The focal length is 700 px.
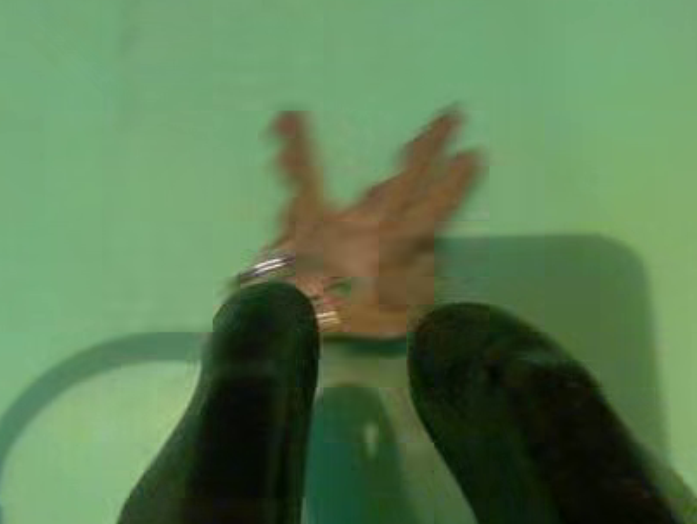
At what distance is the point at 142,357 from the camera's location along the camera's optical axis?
0.127 meters

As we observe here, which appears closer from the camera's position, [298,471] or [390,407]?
[298,471]

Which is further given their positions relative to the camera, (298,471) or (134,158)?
(134,158)

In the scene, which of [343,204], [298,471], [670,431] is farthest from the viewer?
[343,204]

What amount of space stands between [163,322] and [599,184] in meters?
0.085

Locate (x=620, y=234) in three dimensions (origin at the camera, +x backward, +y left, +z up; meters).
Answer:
(-0.126, -0.049, 0.005)

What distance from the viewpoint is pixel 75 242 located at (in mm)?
140

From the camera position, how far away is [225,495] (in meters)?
0.060

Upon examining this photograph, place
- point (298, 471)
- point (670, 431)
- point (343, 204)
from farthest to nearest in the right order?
1. point (343, 204)
2. point (670, 431)
3. point (298, 471)

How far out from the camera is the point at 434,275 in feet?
0.432

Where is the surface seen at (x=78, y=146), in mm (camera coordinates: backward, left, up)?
(-150, 59, 25)

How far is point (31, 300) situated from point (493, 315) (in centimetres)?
9.1

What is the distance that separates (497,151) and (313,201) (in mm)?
36

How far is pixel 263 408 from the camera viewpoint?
7.0 centimetres

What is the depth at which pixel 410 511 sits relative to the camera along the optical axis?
0.355 feet

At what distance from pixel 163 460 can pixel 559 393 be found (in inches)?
1.58

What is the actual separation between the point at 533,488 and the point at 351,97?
0.096 meters

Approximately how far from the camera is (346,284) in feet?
0.441

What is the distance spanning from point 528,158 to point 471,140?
1.1 cm

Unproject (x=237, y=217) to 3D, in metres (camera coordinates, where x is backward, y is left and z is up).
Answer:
(-0.135, 0.022, 0.008)

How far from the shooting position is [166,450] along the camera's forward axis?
0.225ft

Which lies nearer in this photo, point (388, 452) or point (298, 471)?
point (298, 471)

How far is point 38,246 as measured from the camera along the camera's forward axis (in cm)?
14.1
